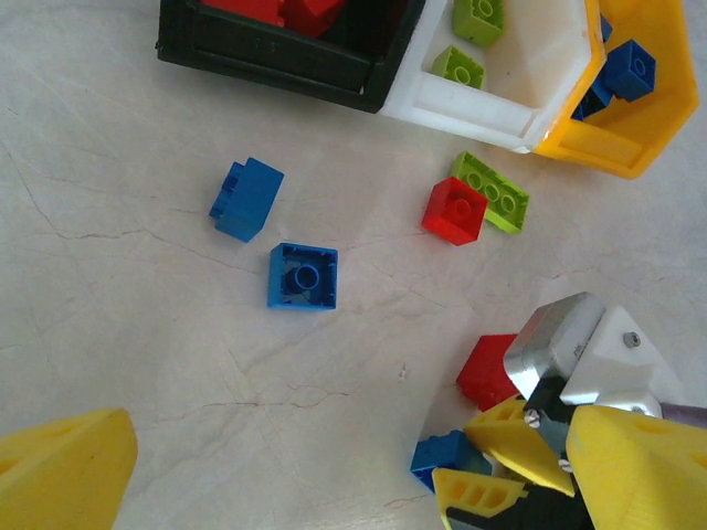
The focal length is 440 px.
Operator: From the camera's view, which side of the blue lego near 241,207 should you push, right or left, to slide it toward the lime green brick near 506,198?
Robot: left
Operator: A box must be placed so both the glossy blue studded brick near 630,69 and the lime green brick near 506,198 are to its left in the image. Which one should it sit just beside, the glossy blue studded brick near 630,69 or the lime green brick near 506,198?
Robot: the glossy blue studded brick
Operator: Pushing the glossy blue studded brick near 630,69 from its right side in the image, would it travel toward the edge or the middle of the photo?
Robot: the middle
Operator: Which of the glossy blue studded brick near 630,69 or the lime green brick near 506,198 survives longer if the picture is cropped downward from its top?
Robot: the lime green brick
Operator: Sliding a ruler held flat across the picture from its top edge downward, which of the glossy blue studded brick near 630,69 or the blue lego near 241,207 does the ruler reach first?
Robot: the glossy blue studded brick
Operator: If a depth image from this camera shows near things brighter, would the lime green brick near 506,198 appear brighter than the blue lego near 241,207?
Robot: no
